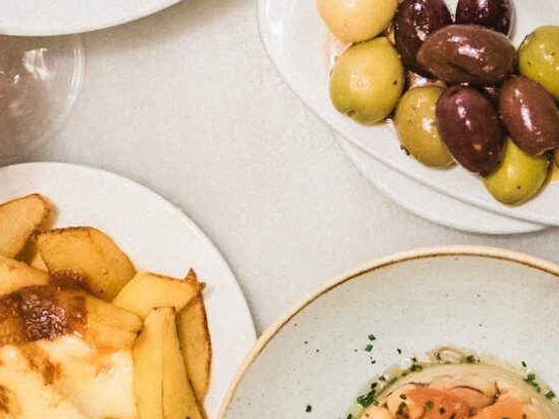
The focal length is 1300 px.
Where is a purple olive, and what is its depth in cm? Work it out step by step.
Pixel: (468, 55)
Endpoints: (420, 50), (517, 60)
Size in pixels = sqrt((517 - 420)**2 + (60 - 50)**2) = 98 px
Real size ~ 3.0 cm
Depth = focal length * real size / size in pixels = 1300 * 3.0 / 98 = 39.8 cm
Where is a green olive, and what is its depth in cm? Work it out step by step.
Pixel: (367, 81)
Endpoints: (353, 119), (384, 37)
Size in pixels = sqrt((384 - 353)**2 + (119 - 37)**2) = 88 px
Real size ~ 2.7 cm
Depth = focal length * real size / size in pixels = 1300 * 2.7 / 88 = 39.9 cm
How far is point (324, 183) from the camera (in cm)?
44.6
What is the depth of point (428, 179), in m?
0.41
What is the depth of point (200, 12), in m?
0.45
